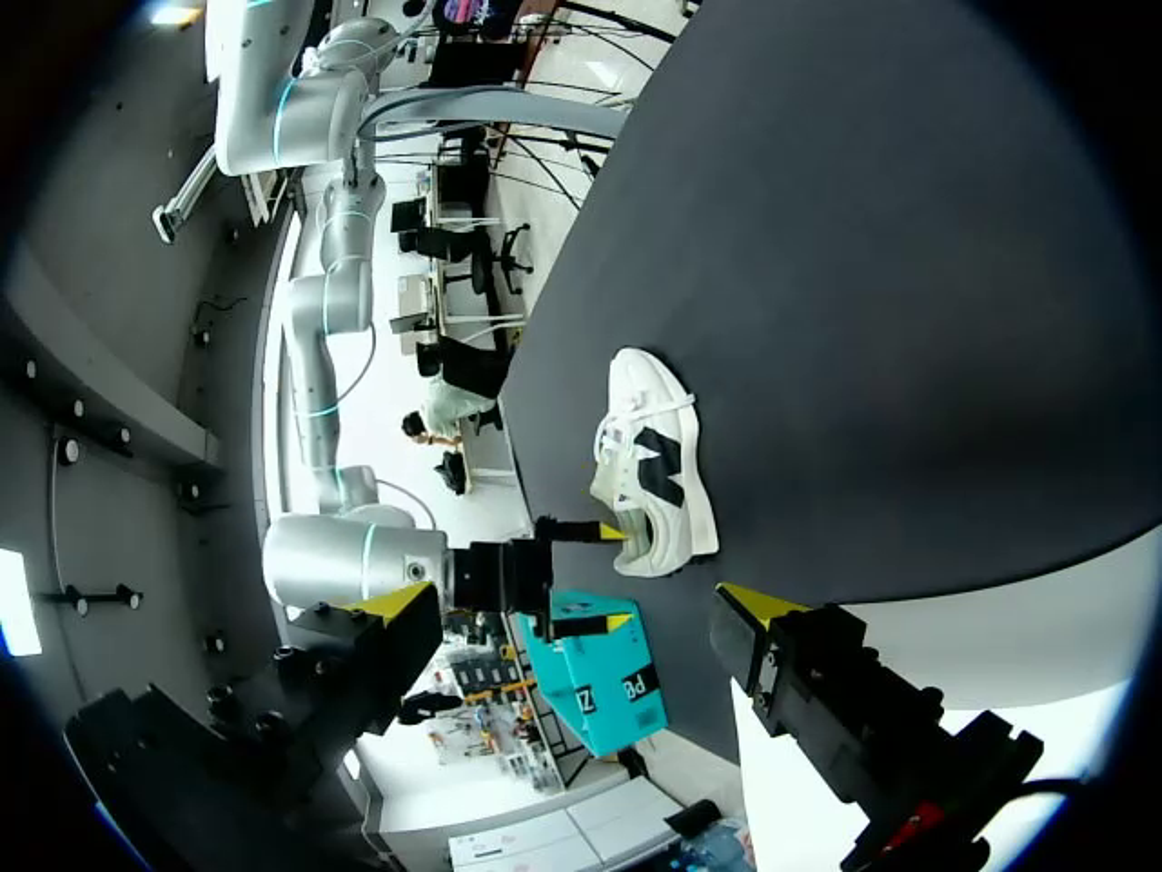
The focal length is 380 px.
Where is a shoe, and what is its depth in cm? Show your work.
Position in the image: (647, 482)
Endpoints: (598, 470), (696, 453)
Size in the image = sqrt((696 - 598)**2 + (470 - 453)**2) = 99 px
Physical size ~ 11.9 cm
Depth = focal length * physical size / size in the image = 380 * 11.9 / 99 = 45.7 cm
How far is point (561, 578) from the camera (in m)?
1.043
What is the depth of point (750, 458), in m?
0.377
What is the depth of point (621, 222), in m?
0.501
